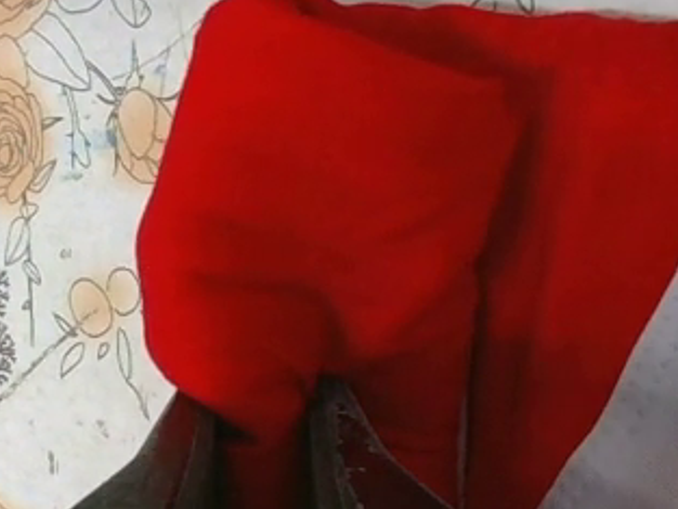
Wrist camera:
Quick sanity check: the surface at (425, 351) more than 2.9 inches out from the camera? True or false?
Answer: True.
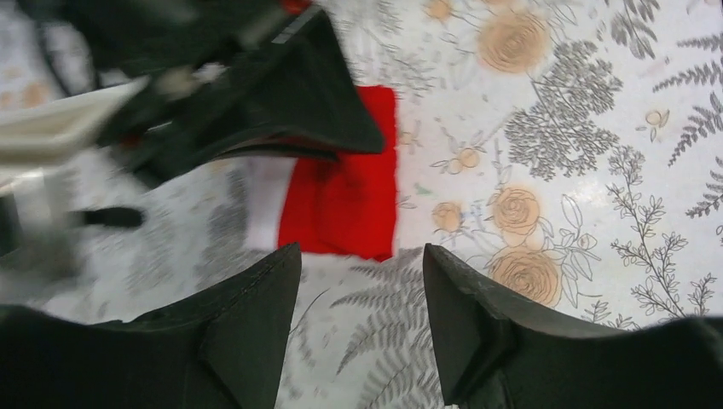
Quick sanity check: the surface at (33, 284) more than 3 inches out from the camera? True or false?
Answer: True.
